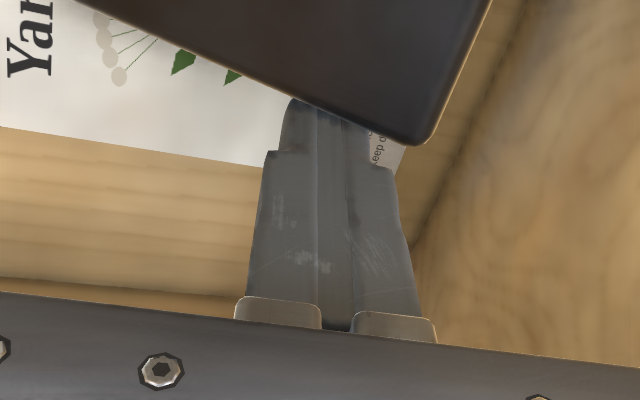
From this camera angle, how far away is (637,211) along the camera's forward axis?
14.0 cm

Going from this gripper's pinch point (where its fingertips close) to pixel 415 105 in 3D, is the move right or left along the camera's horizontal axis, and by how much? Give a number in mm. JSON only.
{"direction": "right", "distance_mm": 21}

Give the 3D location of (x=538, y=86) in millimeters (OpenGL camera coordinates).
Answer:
(71, 37, -185)

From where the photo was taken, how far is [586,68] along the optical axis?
0.164 metres

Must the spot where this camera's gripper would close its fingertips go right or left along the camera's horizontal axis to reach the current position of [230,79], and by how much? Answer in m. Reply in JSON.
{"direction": "left", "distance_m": 0.031}

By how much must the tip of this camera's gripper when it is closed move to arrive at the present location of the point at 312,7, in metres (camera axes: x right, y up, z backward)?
(-0.001, 0.027, 0.030)

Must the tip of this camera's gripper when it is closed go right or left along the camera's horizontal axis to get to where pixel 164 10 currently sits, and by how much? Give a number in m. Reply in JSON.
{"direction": "left", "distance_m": 0.037}

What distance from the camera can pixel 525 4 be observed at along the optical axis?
198 millimetres

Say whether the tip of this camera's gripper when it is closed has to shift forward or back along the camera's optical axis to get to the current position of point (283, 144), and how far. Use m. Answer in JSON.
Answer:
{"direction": "back", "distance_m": 0.025}

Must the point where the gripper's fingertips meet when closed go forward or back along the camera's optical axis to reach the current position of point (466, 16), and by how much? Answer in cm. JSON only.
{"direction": "back", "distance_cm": 4.0}

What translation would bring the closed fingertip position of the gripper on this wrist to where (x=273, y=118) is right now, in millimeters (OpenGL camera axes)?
(-17, 15, -54)

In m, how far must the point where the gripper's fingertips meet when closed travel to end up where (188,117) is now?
0.069

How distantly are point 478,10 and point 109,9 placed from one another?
9.0 cm

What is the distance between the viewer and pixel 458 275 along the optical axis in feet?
0.707

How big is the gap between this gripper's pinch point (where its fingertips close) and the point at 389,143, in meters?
0.074

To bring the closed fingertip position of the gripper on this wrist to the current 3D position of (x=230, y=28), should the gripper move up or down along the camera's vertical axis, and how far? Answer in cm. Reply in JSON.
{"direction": "up", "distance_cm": 2.5}

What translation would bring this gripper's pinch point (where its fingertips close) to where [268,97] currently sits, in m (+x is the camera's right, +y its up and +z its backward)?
(-0.018, 0.022, -0.049)

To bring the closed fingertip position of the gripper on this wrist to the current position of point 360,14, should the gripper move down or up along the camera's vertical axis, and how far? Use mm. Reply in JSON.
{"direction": "up", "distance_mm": 25}
